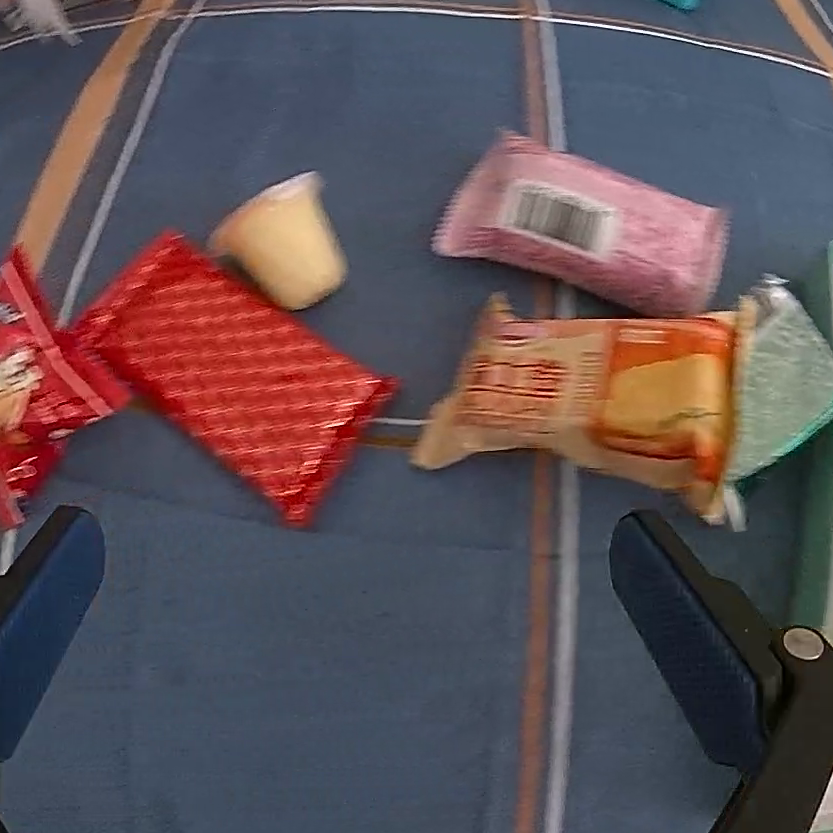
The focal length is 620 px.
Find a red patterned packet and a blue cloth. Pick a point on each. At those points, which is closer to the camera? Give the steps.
Red patterned packet: pixel (242, 376), depth ≈ 21.0 cm
Blue cloth: pixel (403, 724), depth ≈ 16.5 cm
Depths: 16.5 < 21.0
Answer: blue cloth
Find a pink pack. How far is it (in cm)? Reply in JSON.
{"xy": [536, 209], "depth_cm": 20.5}
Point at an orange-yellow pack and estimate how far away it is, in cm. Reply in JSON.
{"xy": [631, 399], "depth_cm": 15.3}
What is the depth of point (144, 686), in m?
0.173
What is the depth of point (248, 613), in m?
0.184
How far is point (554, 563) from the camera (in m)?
0.184
